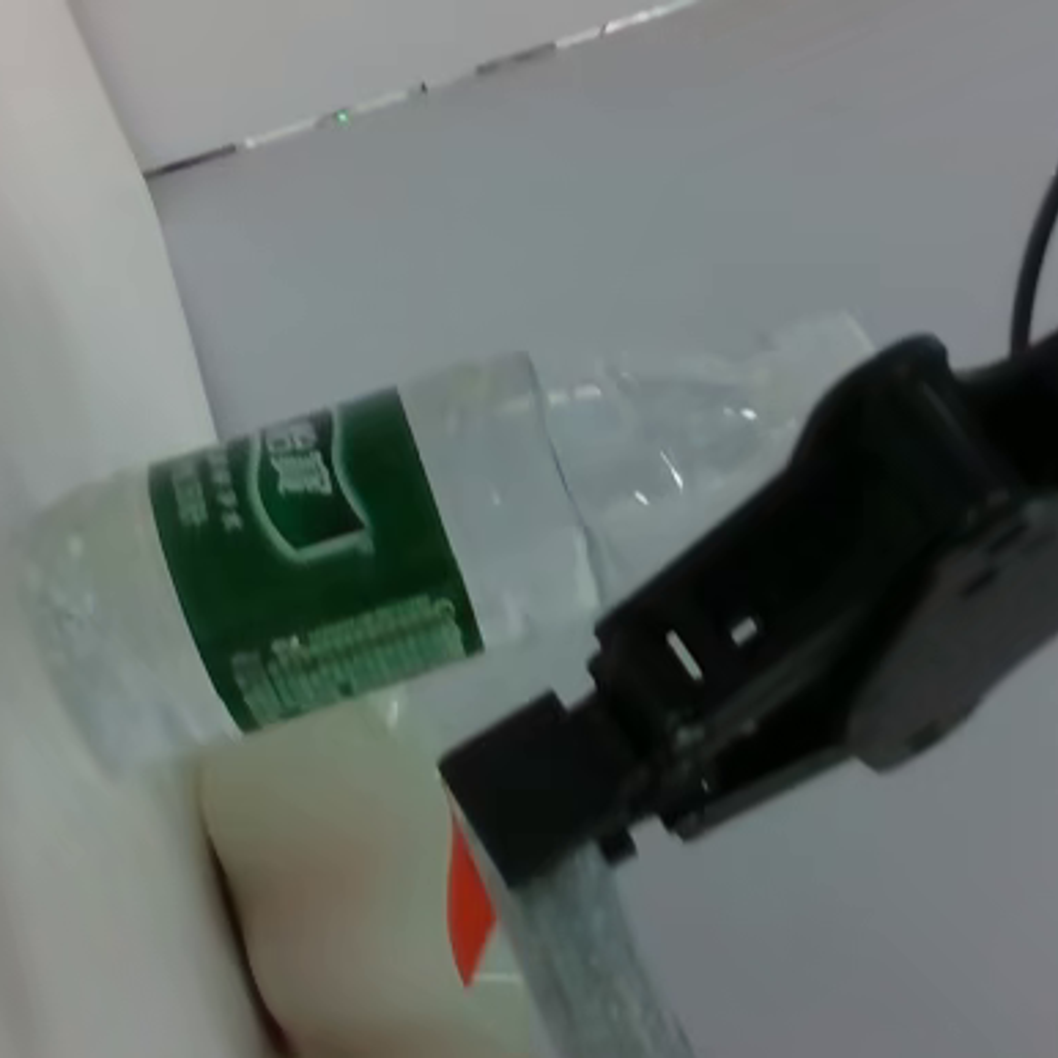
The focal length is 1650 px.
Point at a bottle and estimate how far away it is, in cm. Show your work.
Pixel: (294, 568)
Opposite edges: (416, 382), (501, 648)
Size in the image = sqrt((501 - 416)**2 + (648 - 382)**2) = 279 px
True size ~ 5.8 cm
Distance from the camera = focal length * true size / size in the image = 1650 * 5.8 / 279 = 34.3 cm
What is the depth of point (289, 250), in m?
0.84
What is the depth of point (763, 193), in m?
0.82
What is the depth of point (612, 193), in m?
0.83
